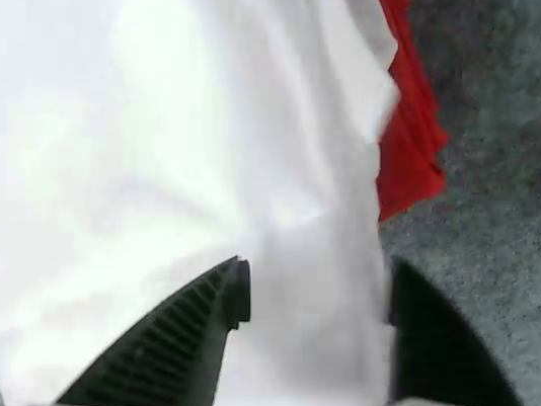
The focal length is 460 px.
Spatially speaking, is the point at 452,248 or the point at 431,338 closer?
the point at 431,338

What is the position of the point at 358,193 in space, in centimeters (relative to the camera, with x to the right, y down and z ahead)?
(2.5, -0.3, 12.9)

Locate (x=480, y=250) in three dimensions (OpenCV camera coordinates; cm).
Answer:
(8.8, 2.0, 19.2)

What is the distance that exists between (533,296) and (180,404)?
0.178 metres

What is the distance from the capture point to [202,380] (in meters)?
0.095

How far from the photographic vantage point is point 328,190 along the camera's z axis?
0.124m

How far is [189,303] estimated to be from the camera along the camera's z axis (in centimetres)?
11.0

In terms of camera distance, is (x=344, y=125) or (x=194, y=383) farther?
(x=344, y=125)

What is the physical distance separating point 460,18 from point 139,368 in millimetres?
139

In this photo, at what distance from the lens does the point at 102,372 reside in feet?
0.287

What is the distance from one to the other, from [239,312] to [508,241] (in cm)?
12.6

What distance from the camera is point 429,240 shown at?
0.627ft

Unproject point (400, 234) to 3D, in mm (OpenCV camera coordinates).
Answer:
(54, 13, 191)

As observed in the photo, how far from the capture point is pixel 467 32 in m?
0.150

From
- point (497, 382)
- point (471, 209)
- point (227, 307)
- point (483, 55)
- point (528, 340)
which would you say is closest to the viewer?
point (497, 382)

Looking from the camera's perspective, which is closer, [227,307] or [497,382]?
[497,382]

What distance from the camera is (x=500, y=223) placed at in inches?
7.27

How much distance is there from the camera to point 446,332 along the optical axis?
0.320 feet

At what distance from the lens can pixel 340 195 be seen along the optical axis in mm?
125

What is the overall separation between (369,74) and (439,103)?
5.6cm

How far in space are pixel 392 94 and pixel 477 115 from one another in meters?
0.059

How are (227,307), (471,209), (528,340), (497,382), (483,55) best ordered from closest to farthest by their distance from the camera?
(497,382) < (227,307) < (483,55) < (471,209) < (528,340)

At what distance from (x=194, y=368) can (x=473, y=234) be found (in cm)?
13.9
